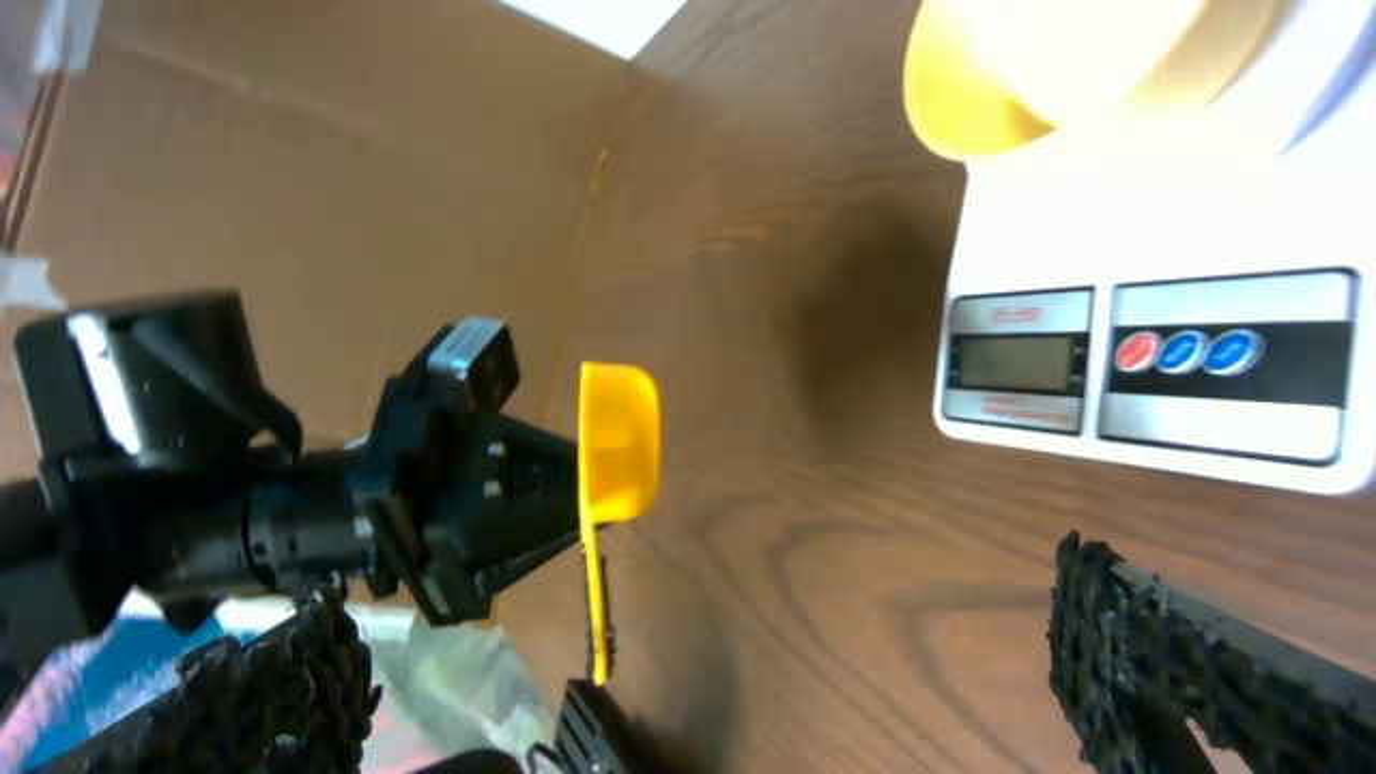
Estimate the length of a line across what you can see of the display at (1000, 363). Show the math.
Real size ~ 4.7 cm
Opposite edges: (959, 363), (1069, 363)
Size in pixels = 1069 - 959 = 110 px
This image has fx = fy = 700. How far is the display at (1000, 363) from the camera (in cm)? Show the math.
Depth = focal length * real size / size in pixels = 700 * 4.7 / 110 = 29.9 cm
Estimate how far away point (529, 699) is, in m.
0.960
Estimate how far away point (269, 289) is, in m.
0.824
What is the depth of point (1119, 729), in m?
0.082
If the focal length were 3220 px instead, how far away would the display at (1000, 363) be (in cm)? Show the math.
Depth = focal length * real size / size in pixels = 3220 * 4.7 / 110 = 137.6 cm
